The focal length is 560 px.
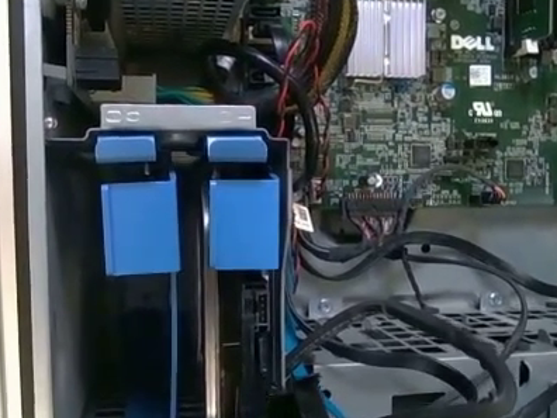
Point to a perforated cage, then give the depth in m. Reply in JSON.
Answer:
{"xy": [550, 332], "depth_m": 0.282}

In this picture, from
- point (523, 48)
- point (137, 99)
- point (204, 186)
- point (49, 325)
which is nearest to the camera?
point (49, 325)

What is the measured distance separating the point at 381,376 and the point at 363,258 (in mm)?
102

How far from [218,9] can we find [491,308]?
0.777 ft

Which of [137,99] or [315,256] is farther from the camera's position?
[315,256]

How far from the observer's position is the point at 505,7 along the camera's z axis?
334 mm

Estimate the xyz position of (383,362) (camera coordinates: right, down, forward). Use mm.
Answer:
(44, 65, 236)

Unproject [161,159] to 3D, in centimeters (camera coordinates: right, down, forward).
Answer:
(-3.4, -1.4, 16.2)

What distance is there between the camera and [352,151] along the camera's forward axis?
1.032 ft

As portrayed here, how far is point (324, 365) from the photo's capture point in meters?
0.231

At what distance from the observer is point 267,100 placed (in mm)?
245

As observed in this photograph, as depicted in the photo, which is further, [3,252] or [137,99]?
[3,252]

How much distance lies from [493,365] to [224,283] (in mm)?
134

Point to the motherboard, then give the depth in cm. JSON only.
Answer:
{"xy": [457, 71], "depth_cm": 32.8}

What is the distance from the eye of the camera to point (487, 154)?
0.335m

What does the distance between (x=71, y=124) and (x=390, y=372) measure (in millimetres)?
161

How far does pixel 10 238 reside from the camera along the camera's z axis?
28.8 cm

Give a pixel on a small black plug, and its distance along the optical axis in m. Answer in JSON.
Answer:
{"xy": [256, 324], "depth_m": 0.166}

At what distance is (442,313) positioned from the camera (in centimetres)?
33.3

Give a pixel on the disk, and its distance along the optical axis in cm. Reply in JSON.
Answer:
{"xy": [256, 358], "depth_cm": 16.6}

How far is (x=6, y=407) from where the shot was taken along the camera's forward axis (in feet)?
0.934
